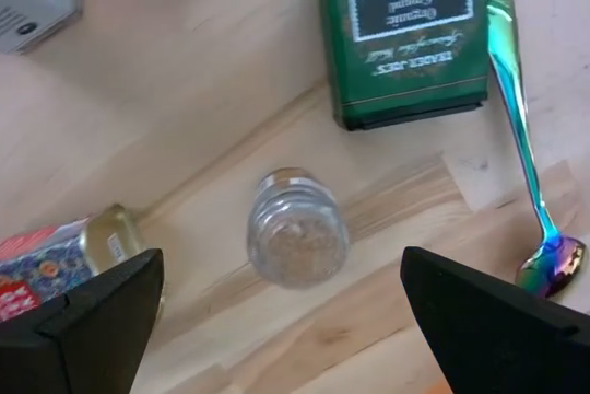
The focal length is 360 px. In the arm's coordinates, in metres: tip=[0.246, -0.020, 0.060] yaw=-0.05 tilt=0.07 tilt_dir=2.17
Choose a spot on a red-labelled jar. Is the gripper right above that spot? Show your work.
Red-labelled jar: at (20, 287)
Going straight down, the gripper lands at: (282, 241)
Offset right in the image ~ -0.109 m
Offset up in the image ~ -0.026 m
Image right, in the arm's axes = (cos(yaw), sin(yaw)) = (cos(-0.05), sin(-0.05)) = (0.999, -0.050)
Image up, in the arm's axes = (-sin(yaw), cos(yaw)) = (0.050, 0.999)
Move = offset right * image right + offset up * image up = -0.109 * (0.999, -0.050) + (-0.026) * (0.050, 0.999) = (-0.110, -0.021) m
New position = tip + move = (0.246, -0.020) + (-0.110, -0.021) = (0.136, -0.041) m
Distance to move = sqrt((-0.110)**2 + (-0.021)**2) = 0.112 m
Lined up (within 0.02 m)? 0.112 >= 0.02, so no
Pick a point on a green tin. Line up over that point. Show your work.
Green tin: at (412, 49)
Going straight down, the gripper lands at: (282, 241)
Offset right in the image ~ 0.048 m
Offset up in the image ~ 0.065 m
Image right, in the arm's axes = (cos(yaw), sin(yaw)) = (cos(-0.05), sin(-0.05)) = (0.999, -0.050)
Image up, in the arm's axes = (-sin(yaw), cos(yaw)) = (0.050, 0.999)
Move = offset right * image right + offset up * image up = 0.048 * (0.999, -0.050) + 0.065 * (0.050, 0.999) = (0.051, 0.063) m
New position = tip + move = (0.246, -0.020) + (0.051, 0.063) = (0.297, 0.043) m
Distance to move = sqrt(0.051**2 + 0.063**2) = 0.081 m
Already lined up (within 0.02 m)? 0.081 >= 0.02, so no
